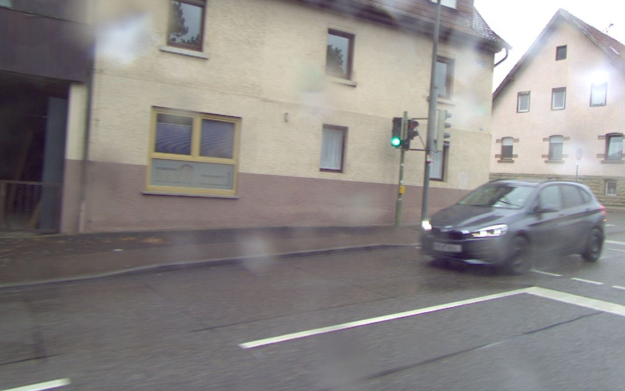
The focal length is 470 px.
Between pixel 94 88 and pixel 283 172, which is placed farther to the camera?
pixel 283 172

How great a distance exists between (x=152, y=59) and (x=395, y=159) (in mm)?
7176

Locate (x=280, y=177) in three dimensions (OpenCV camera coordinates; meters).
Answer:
(-0.85, -0.46, 12.32)

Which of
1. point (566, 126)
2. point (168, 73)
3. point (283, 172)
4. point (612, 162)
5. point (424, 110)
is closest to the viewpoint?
point (168, 73)

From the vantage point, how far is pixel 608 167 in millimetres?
26225

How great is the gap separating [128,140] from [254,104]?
311 centimetres

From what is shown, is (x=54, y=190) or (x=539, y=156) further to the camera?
(x=539, y=156)

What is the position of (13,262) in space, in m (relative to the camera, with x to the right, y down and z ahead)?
(-4.66, 1.01, 7.40)

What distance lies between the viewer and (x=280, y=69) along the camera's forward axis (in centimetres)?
1219

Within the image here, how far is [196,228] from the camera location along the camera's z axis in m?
11.1

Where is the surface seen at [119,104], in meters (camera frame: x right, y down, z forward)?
(-4.29, -1.96, 10.43)

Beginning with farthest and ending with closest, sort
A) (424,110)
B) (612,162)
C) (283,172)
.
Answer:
1. (612,162)
2. (424,110)
3. (283,172)

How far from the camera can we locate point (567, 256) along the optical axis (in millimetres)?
9121

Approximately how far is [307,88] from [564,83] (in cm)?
2230

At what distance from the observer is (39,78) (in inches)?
411

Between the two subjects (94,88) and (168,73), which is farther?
(168,73)

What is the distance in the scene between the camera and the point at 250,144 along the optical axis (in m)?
11.8

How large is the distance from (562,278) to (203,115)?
27.2 ft

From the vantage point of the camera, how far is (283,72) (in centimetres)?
1218

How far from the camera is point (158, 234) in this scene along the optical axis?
1022 cm

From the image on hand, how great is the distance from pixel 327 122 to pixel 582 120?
2114cm

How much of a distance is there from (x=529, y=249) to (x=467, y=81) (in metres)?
8.39

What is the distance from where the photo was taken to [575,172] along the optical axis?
27.5m
